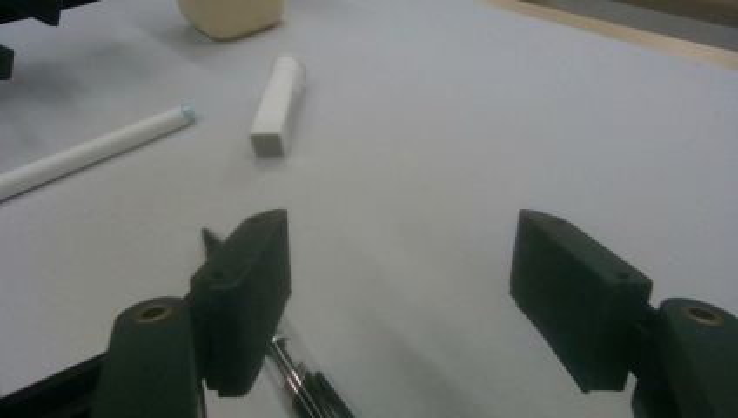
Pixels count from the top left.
i need the depth for the spot at 162,141
A: 244 mm
B: 442 mm
A
i need the depth for the spot at 93,126
A: 259 mm
B: 407 mm
C: 640 mm
D: 1006 mm
A
i need the depth for the spot at 183,364
A: 103 mm
B: 203 mm
C: 399 mm
D: 53 mm
D
i need the depth for the spot at 392,155
A: 228 mm
B: 153 mm
C: 102 mm
A
i need the depth for the spot at 566,337
A: 660 mm
B: 325 mm
C: 160 mm
D: 78 mm
D
